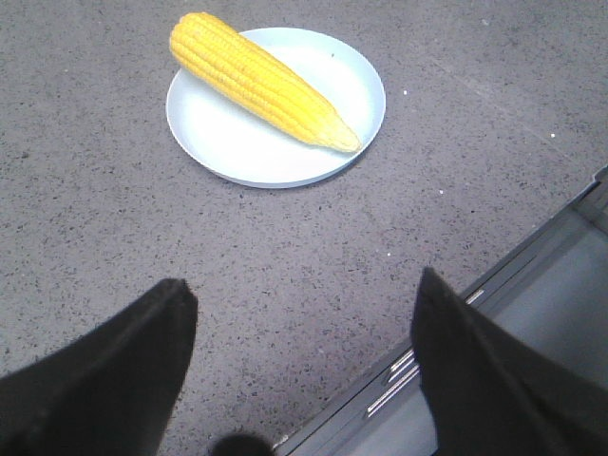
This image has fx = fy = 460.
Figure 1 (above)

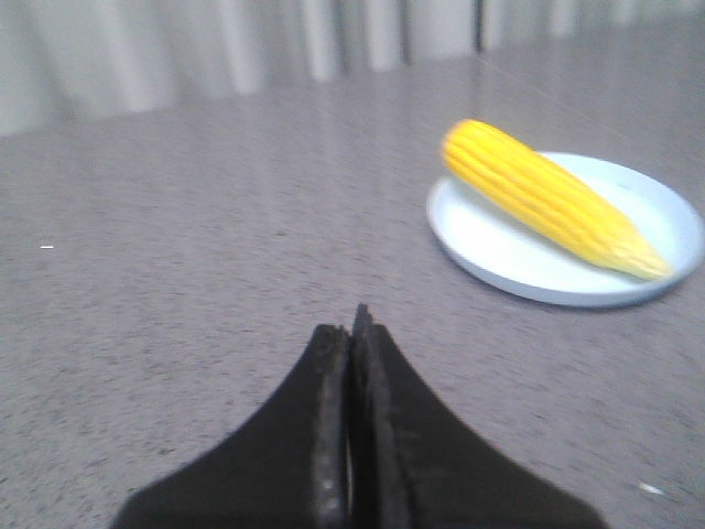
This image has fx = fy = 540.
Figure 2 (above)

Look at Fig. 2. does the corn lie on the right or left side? Right
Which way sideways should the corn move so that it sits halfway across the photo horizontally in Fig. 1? Right
